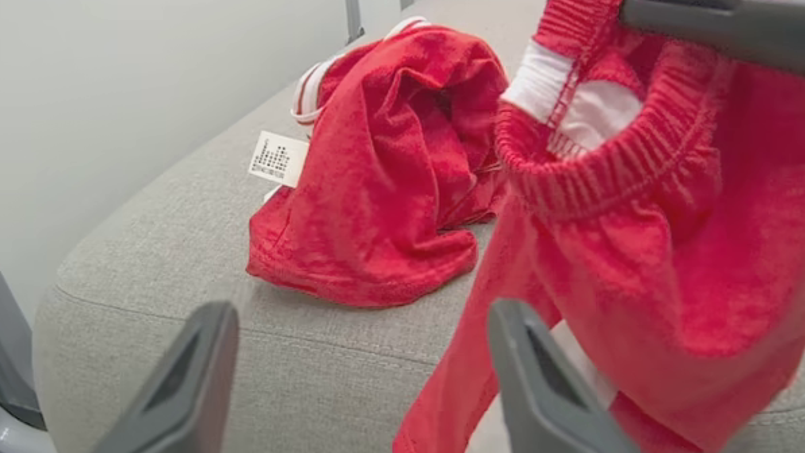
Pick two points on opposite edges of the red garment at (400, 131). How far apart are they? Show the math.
True span ≈ 15.2 cm
Endpoints: (343, 303), (435, 26)
Span in the image = √((435 - 343)² + (303 - 26)²) = 292 px
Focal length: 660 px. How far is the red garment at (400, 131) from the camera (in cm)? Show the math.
Depth = focal length × true span / span in the image = 660 × 15.2 / 292 = 34.4 cm
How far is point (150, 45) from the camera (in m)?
0.883
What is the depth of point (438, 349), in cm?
34.3
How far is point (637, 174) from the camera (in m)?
0.166
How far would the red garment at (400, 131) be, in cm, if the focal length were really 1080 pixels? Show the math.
Depth = focal length × true span / span in the image = 1080 × 15.2 / 292 = 56.2 cm
